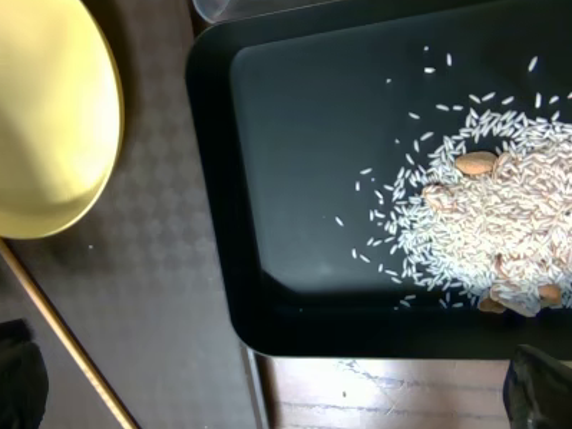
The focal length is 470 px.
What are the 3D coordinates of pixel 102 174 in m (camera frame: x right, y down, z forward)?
(-0.122, -0.027, 0.305)

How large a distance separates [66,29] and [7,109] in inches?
2.91

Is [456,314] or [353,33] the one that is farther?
[456,314]

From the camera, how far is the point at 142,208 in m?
0.310

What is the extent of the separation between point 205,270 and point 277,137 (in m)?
0.103

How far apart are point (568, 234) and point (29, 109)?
33.8 cm

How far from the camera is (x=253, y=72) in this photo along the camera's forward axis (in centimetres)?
26.8

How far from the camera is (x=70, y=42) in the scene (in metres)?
0.286

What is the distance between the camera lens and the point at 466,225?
263mm

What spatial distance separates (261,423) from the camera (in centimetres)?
33.6

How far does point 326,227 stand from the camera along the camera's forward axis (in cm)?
28.6

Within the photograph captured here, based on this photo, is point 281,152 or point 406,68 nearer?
point 406,68

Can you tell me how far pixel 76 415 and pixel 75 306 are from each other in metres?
0.103

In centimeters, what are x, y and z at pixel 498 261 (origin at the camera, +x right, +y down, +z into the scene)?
(11.9, 2.6, 26.4)

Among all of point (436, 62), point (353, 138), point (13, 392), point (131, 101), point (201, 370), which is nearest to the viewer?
point (13, 392)

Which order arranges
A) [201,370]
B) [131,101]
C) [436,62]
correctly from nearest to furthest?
[436,62] → [131,101] → [201,370]

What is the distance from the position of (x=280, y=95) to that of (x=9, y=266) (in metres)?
0.251

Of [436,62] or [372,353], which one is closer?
[436,62]

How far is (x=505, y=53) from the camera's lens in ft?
0.776

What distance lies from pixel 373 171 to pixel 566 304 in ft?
0.427

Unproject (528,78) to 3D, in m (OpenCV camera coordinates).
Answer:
(0.122, -0.069, 0.237)

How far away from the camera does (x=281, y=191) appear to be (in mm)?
286

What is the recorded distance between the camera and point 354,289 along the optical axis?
0.293 meters
